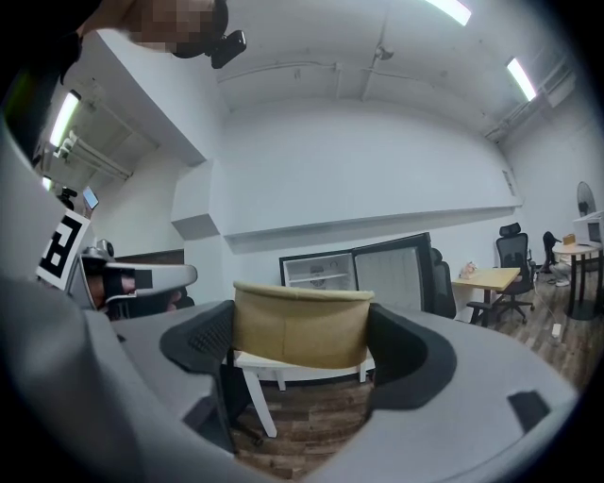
Input: What depth does the camera see the point at (317, 115) at (centimeters)?
Output: 124.6 centimeters
Input: Looking at this photo, what's the depth of the point at (380, 154) (centimeters)?
Output: 114.4 centimeters
Input: What depth does the camera see the point at (331, 366) at (centimeters)?
Output: 6.2 centimeters
